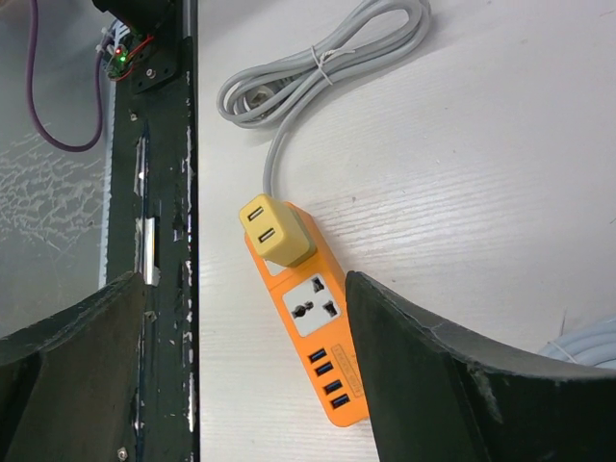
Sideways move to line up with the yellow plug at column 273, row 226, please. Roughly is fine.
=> It's 2 centimetres to the right.
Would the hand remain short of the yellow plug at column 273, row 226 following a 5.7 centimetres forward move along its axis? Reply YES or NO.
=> YES
